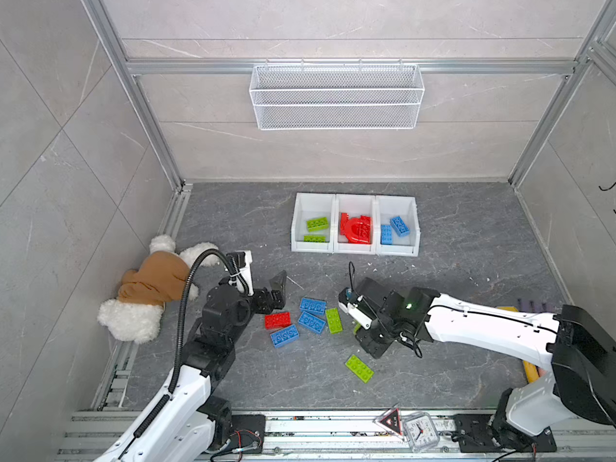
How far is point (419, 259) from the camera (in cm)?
102.8
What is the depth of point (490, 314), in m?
0.52
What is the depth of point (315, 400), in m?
0.80
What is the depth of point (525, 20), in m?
0.86
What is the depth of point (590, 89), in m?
0.94
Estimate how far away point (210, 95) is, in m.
1.02
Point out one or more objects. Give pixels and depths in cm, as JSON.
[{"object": "green lego brick", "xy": [360, 369], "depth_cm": 83.2}, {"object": "blue lego brick", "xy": [308, 321], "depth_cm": 89.9}, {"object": "green lego brick", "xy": [314, 224], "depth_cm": 108.6}, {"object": "blue lego brick", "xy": [386, 232], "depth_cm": 107.3}, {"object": "red lego brick", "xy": [272, 320], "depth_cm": 89.4}, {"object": "blue lego brick", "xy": [280, 338], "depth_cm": 87.2}]
